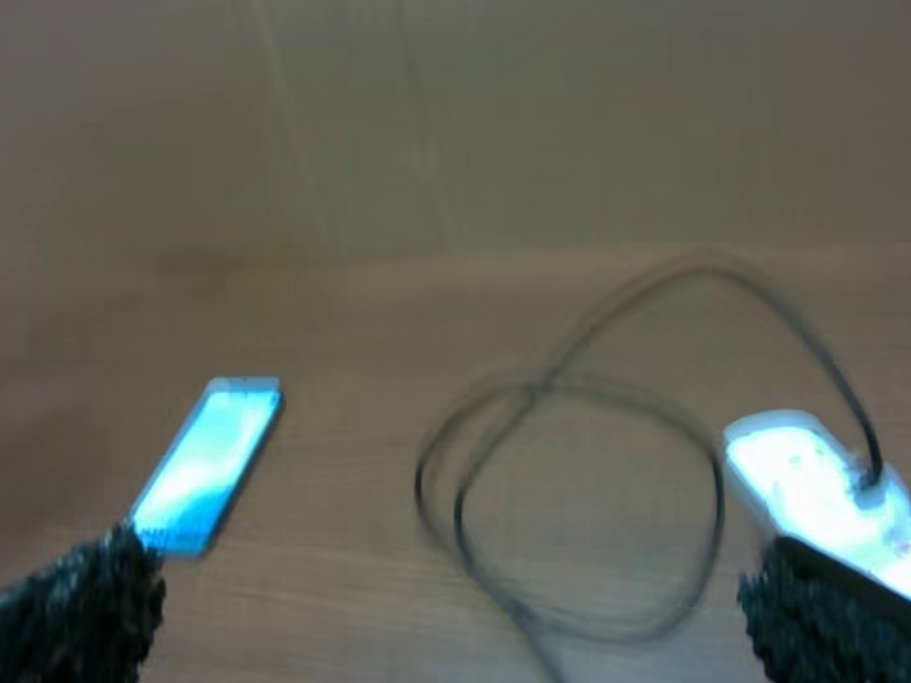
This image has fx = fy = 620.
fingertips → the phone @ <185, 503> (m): 0.430
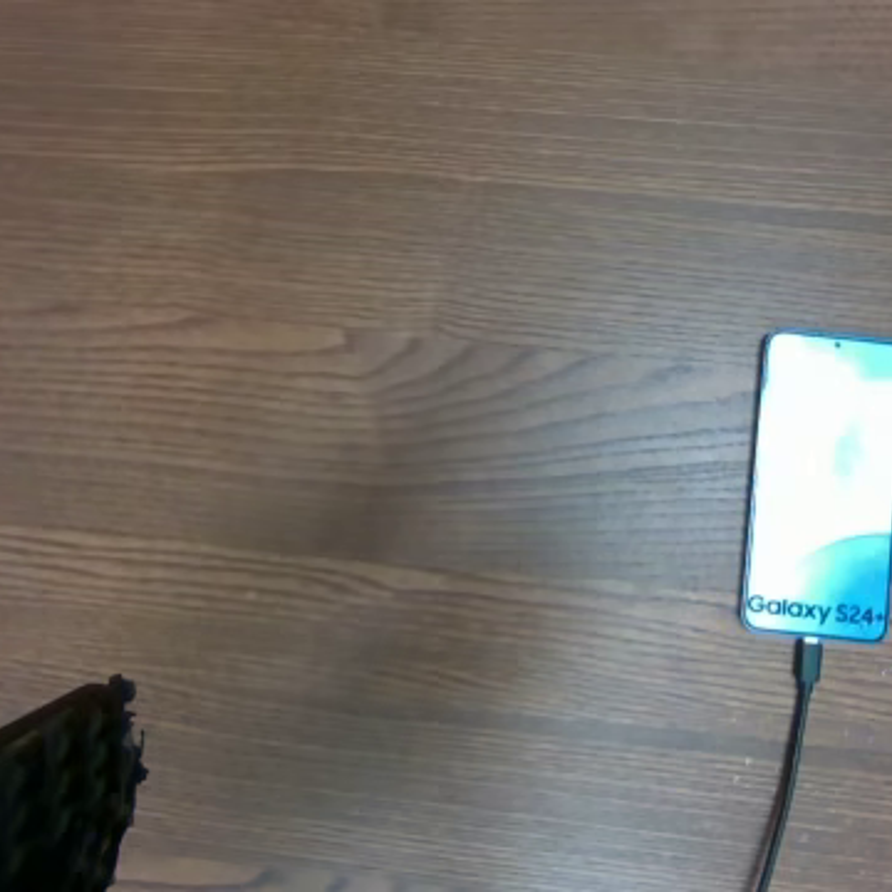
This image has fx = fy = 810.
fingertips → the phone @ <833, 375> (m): 0.373
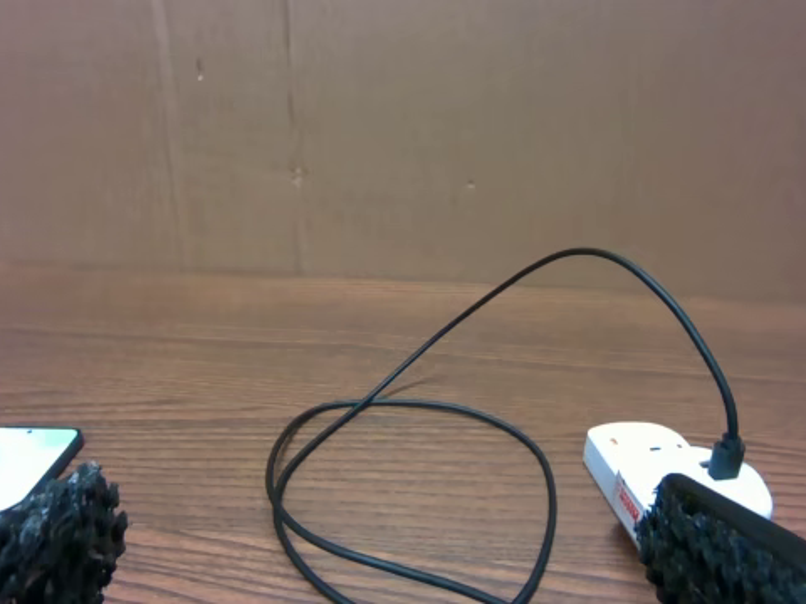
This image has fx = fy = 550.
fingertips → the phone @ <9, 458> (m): 0.364
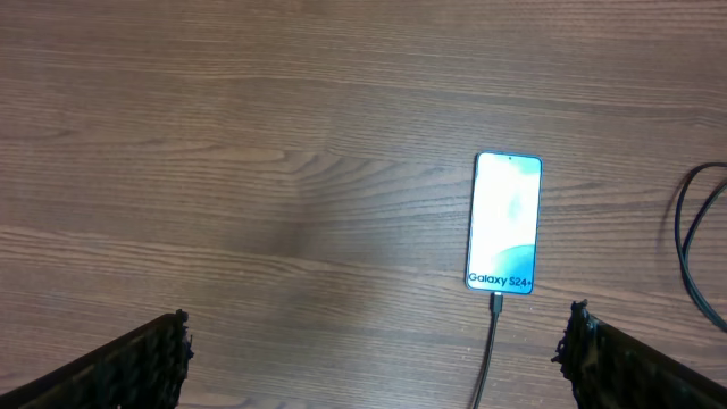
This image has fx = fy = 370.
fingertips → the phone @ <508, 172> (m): 0.373
